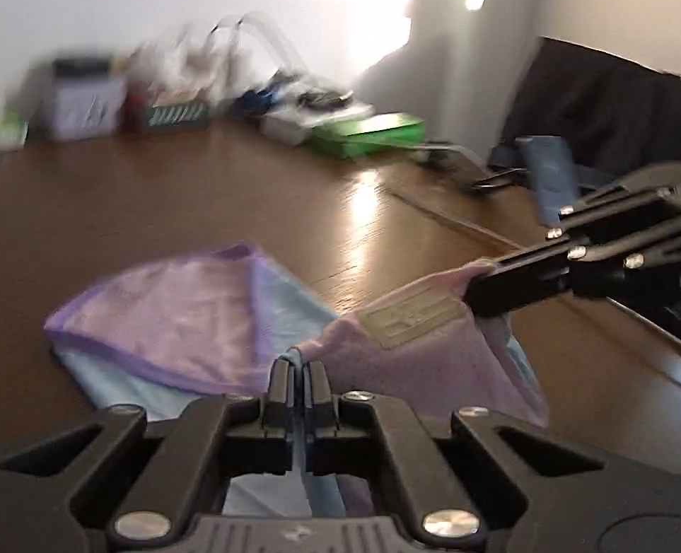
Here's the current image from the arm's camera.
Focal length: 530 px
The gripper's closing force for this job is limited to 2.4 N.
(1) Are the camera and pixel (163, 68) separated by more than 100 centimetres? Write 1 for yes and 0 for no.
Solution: 0
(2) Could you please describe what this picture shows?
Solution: Two black robotic grippers hold a pink and light blue cloth with purple edging over a dark brown wooden table, with assorted items and a dark chair in the blurry background.
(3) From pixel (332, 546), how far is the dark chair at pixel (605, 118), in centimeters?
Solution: 98.0
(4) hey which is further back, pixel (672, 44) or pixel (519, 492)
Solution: pixel (672, 44)
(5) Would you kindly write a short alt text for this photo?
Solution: Robot grippers handling a piece of fabric above a wooden table.
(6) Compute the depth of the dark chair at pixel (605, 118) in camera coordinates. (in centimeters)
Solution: 84.8
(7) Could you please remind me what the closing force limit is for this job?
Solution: The closing force limit is 2.4 N.
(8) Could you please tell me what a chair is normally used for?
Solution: Sitting on.
